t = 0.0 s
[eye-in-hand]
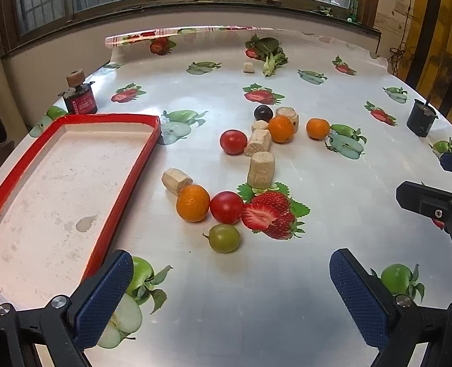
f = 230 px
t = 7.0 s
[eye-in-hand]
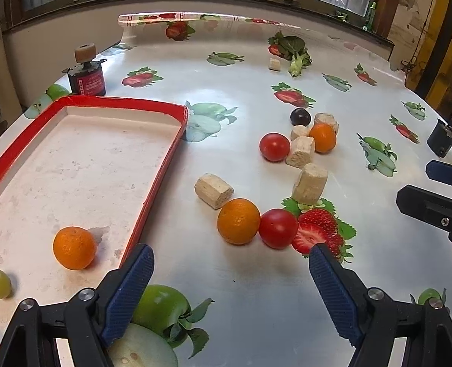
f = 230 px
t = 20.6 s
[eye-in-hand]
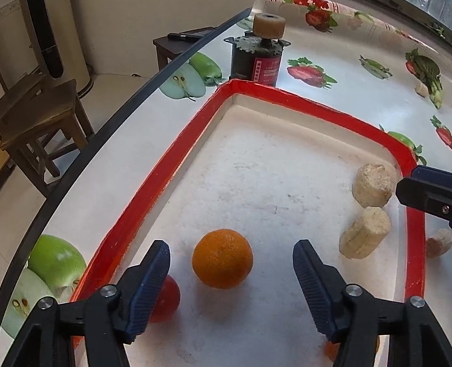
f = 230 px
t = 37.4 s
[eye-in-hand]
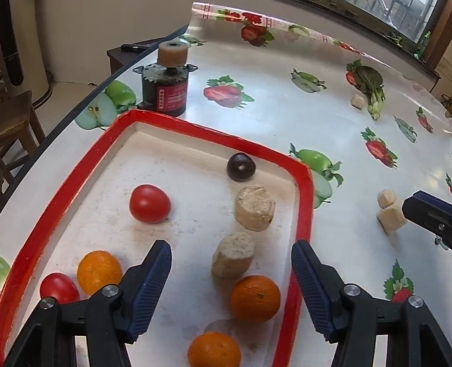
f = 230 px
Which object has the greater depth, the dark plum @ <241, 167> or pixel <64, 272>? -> dark plum @ <241, 167>
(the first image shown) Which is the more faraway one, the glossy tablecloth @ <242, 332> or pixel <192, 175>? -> pixel <192, 175>
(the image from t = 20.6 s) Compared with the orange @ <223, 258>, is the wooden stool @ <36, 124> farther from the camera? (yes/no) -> yes
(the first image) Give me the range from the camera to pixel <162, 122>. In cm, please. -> 34.9
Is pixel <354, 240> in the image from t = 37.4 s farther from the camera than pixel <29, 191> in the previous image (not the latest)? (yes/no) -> no
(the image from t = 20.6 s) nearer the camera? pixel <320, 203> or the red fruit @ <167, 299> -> red fruit @ <167, 299>
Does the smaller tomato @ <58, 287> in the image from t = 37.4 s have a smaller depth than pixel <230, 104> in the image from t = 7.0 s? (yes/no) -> yes
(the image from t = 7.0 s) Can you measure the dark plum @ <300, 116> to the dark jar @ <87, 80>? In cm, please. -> 31.5
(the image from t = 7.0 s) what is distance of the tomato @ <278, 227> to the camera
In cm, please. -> 17.3
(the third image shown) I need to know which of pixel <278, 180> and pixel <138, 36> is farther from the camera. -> pixel <138, 36>
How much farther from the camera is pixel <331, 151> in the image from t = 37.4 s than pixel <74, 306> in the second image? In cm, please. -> 23.5
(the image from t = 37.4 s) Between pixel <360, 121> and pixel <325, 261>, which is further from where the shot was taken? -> pixel <360, 121>
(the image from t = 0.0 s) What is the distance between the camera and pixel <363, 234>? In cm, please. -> 22.0
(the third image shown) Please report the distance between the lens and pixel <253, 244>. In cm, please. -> 15.5
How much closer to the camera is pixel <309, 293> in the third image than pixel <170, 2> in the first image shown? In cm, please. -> 93.9
